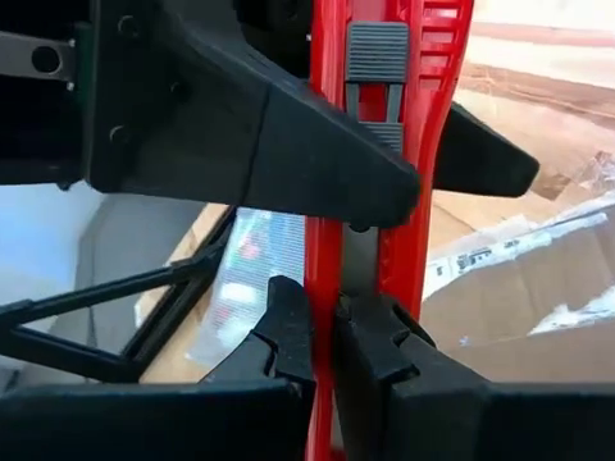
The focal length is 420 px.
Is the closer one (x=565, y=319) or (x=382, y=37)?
(x=382, y=37)

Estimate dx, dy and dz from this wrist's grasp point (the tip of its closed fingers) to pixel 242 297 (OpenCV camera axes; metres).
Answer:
(-0.075, 0.055, 0.342)

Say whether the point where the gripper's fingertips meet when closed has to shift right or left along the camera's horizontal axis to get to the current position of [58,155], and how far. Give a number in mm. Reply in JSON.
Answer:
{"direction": "left", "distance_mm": 68}

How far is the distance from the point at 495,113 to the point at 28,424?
0.432 metres

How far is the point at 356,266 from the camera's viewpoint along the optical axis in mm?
100

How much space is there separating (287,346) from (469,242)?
31.4cm

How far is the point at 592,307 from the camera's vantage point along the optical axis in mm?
267

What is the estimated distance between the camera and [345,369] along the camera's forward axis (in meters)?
0.079

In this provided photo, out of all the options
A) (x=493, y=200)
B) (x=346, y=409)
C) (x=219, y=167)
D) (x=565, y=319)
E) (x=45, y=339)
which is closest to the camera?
(x=346, y=409)

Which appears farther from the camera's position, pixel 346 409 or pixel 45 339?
pixel 45 339

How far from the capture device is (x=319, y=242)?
97mm

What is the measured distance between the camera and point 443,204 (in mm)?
388

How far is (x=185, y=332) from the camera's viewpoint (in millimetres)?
617

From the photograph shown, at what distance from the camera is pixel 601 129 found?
0.317m

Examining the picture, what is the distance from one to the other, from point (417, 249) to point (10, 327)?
624mm

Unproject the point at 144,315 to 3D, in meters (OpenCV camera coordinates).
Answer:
(-0.278, 0.145, 0.690)

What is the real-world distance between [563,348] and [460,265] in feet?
0.320

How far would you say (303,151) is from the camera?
9.4 cm

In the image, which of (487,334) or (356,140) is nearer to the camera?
(356,140)

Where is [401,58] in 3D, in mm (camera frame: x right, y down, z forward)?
(21, -38, 94)

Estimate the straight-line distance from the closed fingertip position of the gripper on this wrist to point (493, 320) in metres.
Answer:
0.241

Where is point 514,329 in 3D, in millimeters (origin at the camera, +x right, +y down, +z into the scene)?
(142, 69, 294)

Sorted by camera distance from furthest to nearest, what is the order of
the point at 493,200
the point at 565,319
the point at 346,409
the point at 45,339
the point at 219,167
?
the point at 45,339 > the point at 493,200 > the point at 565,319 > the point at 219,167 > the point at 346,409

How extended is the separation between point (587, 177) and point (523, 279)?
3.42 inches

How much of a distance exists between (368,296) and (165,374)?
0.595 metres

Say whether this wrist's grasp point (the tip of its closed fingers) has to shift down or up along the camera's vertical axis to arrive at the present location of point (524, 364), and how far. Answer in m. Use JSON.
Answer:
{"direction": "down", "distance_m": 0.069}

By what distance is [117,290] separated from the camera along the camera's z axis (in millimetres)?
569
